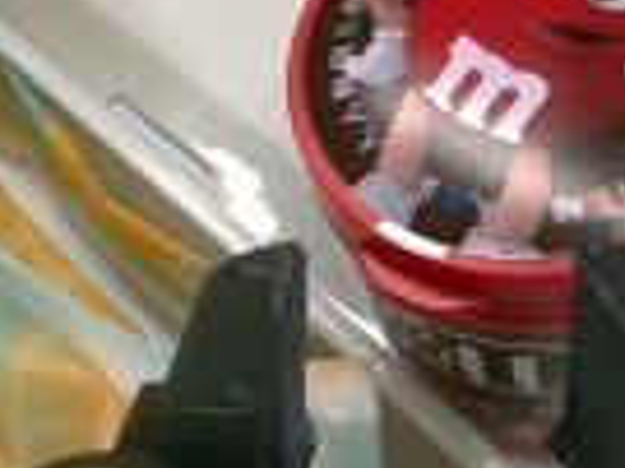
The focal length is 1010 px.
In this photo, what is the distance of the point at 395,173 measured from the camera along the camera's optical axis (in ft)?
0.39

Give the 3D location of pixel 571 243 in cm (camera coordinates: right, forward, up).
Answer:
(2.9, 11.1, -0.1)

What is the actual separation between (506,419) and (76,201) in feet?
0.28

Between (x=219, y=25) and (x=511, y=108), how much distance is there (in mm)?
132

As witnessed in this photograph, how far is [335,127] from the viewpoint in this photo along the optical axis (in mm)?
125

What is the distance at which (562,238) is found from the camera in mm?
111

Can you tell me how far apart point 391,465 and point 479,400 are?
0.150 feet

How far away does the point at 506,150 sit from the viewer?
0.381 feet

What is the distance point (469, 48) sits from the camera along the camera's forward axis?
123 millimetres

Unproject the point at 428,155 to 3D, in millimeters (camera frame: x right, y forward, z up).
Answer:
(14, 119, 9)

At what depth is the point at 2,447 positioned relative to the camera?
16.8 cm

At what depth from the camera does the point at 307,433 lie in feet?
0.29

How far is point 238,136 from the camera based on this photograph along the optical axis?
8.75 inches

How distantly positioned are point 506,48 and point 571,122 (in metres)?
0.01

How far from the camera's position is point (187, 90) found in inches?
9.13

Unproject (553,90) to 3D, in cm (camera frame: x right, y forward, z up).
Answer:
(2.9, 11.8, 1.7)

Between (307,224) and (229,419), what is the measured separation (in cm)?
13.5
